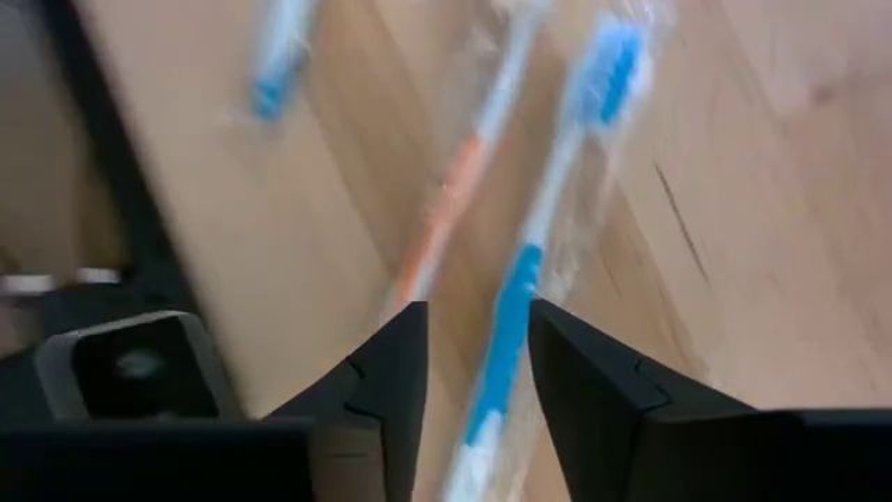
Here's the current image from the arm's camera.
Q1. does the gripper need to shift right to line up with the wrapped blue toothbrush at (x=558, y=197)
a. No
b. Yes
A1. b

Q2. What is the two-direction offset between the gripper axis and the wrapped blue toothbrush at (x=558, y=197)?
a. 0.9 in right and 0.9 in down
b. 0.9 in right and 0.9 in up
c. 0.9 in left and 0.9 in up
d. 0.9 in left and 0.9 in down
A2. b

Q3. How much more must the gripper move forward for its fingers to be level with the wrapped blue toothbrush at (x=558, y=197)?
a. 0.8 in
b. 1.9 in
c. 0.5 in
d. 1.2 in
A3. d

